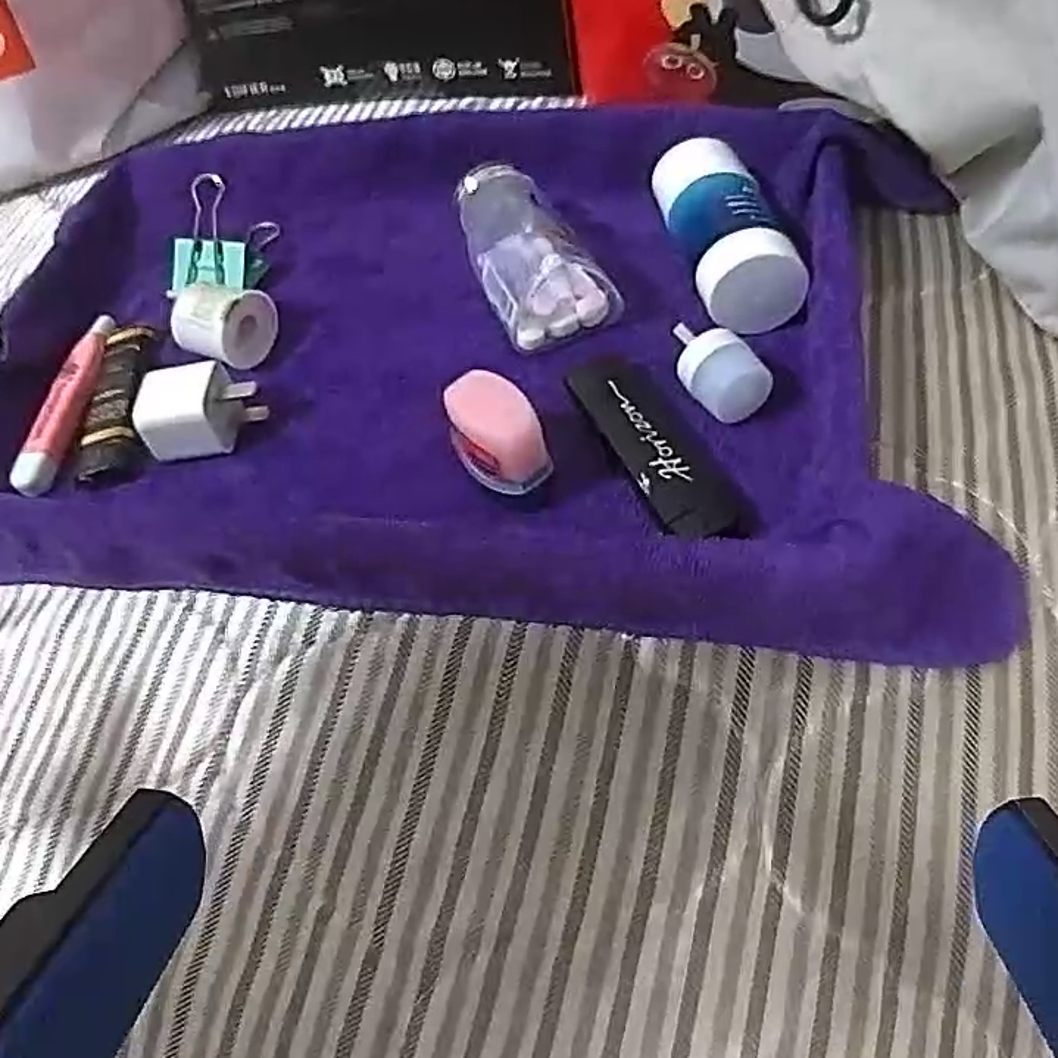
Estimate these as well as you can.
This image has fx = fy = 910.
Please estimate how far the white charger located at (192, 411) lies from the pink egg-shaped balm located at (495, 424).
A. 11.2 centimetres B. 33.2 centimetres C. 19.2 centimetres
A.
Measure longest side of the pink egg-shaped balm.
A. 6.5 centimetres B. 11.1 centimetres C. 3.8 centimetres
C.
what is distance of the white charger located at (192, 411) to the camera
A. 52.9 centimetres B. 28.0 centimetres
B.
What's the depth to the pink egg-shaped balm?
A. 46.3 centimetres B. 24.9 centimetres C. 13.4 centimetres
B.
